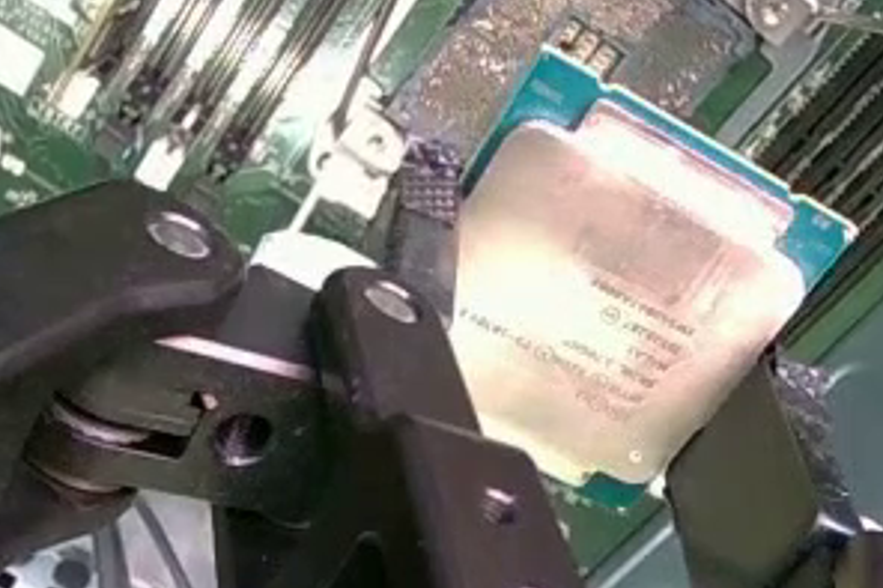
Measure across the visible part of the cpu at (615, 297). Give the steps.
Actual size ~ 4.1 cm
Edges: (464, 208), (742, 372)
Size in pixels = sqrt((742 - 464)**2 + (372 - 208)**2) = 323 px
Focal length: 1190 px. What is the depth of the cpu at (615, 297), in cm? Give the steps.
Distance from the camera = focal length * actual size / size in pixels = 1190 * 4.1 / 323 = 15.1 cm
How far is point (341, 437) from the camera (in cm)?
10.1
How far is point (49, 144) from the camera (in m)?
0.254
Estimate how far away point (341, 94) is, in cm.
24.4
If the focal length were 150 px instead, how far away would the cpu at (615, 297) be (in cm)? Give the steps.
Distance from the camera = focal length * actual size / size in pixels = 150 * 4.1 / 323 = 1.9 cm
